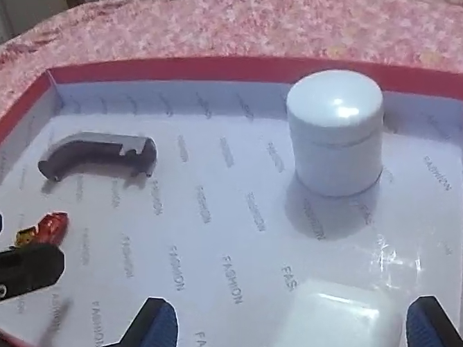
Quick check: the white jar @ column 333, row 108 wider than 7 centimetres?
no
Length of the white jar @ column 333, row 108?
5.6 centimetres
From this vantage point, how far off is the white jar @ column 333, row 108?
16.8 centimetres
